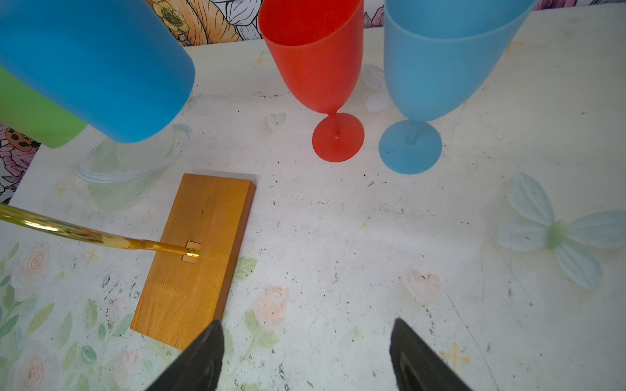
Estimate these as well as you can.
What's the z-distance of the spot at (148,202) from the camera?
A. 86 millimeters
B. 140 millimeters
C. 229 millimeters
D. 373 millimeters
D
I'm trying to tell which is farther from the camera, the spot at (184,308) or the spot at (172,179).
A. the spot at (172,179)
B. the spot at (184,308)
A
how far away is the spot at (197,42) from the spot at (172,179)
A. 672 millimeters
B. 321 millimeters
B
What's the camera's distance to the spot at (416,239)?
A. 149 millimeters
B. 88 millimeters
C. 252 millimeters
C
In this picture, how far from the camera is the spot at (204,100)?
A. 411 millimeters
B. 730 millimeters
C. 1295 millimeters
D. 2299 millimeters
A
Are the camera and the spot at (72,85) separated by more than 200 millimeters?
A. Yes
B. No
B
